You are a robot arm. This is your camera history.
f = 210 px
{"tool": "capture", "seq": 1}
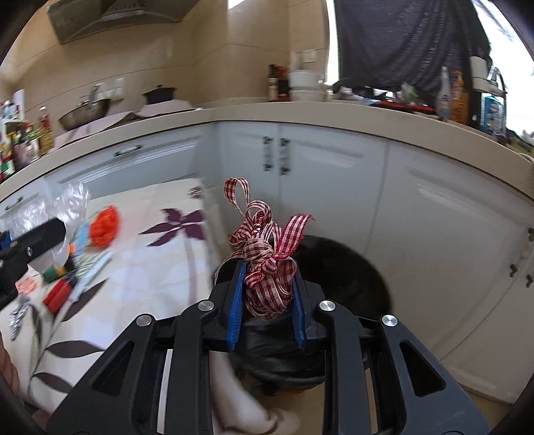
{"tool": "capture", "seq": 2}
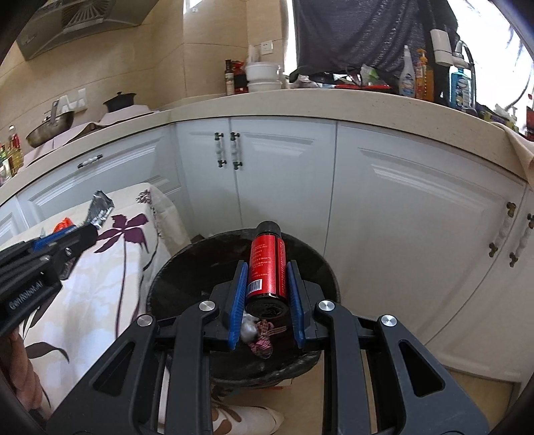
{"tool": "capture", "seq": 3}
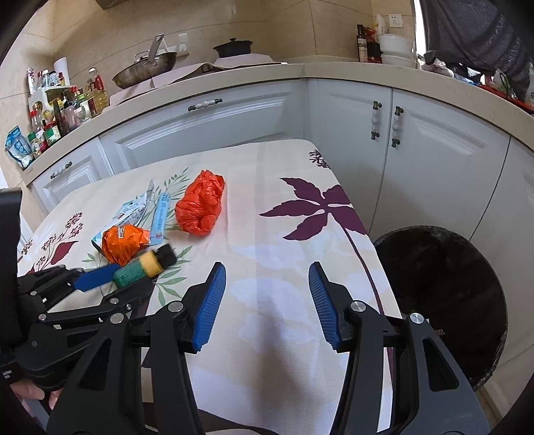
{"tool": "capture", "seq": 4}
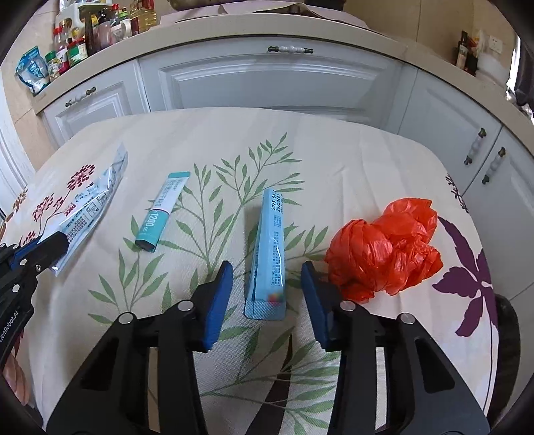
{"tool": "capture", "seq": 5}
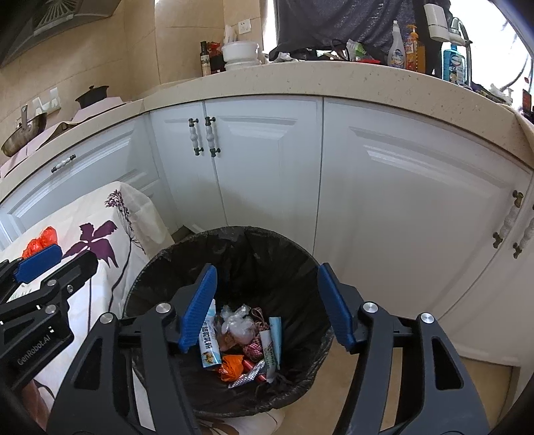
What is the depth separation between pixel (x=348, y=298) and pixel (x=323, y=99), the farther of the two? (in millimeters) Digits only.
230
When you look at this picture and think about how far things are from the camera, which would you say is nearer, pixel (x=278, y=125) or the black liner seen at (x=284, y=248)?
black liner seen at (x=284, y=248)
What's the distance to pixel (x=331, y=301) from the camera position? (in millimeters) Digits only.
89
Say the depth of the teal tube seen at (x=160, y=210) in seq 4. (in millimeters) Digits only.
142
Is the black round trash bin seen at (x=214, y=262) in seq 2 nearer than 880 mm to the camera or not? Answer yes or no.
Yes
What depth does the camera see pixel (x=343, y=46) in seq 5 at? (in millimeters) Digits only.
593
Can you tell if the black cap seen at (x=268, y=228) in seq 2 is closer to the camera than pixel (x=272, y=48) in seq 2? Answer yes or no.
Yes
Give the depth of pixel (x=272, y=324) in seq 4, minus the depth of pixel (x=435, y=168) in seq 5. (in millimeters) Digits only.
-143
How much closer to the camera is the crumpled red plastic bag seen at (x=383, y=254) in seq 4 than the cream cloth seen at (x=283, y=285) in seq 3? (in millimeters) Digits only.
67
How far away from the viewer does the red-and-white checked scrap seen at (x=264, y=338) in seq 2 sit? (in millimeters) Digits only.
312
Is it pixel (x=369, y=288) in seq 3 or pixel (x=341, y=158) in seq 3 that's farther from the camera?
pixel (x=341, y=158) in seq 3
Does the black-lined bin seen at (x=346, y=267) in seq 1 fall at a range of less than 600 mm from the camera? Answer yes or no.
Yes
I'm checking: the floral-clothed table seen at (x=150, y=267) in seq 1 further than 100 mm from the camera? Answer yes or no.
Yes
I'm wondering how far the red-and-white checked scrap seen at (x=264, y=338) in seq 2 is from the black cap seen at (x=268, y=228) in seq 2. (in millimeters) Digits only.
263
